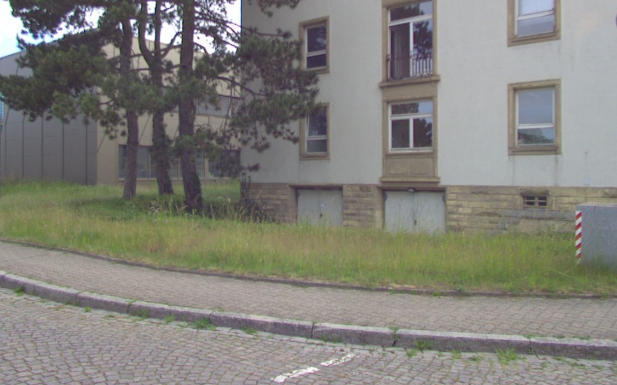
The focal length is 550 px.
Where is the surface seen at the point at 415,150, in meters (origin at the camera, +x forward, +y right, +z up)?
(20.18, 3.87, 1.49)

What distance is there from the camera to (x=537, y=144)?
17849 millimetres

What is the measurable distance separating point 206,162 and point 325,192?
7.04m

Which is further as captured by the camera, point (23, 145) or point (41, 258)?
point (23, 145)

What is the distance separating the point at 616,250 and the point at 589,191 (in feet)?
32.8

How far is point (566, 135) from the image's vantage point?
56.4 feet

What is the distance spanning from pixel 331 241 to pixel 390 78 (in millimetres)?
12840

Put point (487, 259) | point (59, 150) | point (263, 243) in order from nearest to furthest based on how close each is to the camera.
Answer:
1. point (487, 259)
2. point (263, 243)
3. point (59, 150)

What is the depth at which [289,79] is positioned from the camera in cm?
1907

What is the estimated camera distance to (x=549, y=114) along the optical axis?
793 inches

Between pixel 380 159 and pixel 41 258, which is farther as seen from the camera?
pixel 380 159

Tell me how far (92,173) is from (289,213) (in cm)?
1521

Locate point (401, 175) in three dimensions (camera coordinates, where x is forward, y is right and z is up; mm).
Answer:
(20331, 3367, 627)

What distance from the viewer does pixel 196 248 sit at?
28.5 feet

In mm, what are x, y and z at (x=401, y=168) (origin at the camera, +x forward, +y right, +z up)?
(20333, 3370, 872)

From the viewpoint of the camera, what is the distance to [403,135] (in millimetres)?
22580

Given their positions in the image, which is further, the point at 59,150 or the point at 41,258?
the point at 59,150

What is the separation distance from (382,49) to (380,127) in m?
2.84

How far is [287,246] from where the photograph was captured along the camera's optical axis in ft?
28.1

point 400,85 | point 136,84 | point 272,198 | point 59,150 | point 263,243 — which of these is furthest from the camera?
point 59,150

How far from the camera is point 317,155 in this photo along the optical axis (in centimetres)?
2267

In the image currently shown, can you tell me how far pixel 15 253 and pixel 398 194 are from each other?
14.3 m

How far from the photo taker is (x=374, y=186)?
827 inches
